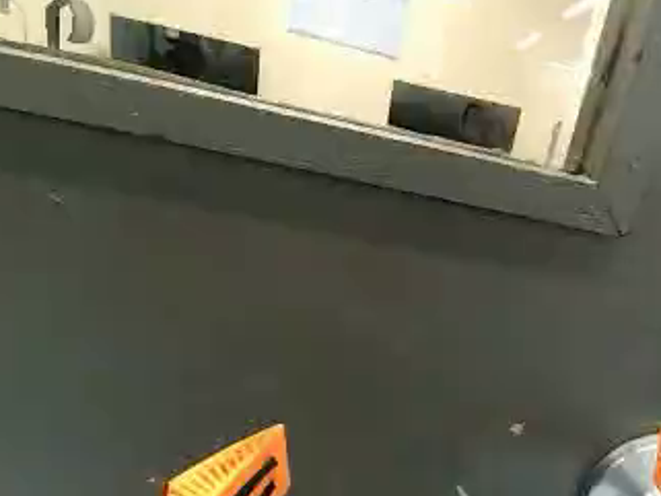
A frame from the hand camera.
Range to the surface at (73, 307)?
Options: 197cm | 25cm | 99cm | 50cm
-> 25cm
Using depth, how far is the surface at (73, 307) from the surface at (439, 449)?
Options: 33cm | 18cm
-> 18cm
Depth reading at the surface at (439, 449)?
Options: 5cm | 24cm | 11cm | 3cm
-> 24cm
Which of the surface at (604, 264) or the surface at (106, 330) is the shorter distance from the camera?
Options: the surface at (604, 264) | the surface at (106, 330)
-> the surface at (604, 264)
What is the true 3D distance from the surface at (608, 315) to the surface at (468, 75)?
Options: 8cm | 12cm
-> 12cm
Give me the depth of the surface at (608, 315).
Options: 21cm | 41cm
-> 21cm
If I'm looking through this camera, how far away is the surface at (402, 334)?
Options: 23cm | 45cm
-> 23cm
